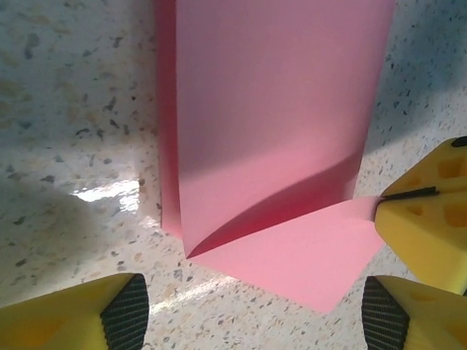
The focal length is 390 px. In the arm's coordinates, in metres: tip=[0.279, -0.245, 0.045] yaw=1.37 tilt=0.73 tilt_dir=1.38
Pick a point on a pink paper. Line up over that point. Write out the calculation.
Pink paper: pixel (276, 3)
Where the gripper would land: (187, 234)
Error right in the image ≈ 0.037 m
Error up in the image ≈ 0.061 m
Image right, in the arm's axes = (cos(yaw), sin(yaw)) = (cos(1.37), sin(1.37)) = (0.199, 0.980)
Image up, in the arm's axes = (-sin(yaw), cos(yaw)) = (-0.980, 0.199)
Move = error right · image right + error up · image up = 0.037 · (0.199, 0.980) + 0.061 · (-0.980, 0.199) = (-0.052, 0.048) m
New position = tip + move = (0.279, -0.245) + (-0.052, 0.048) = (0.227, -0.197) m
Length of the move = √((-0.052)² + 0.048²) = 0.071 m
Lined up before the move (within 0.02 m)? 0.071 ≥ 0.02, so no
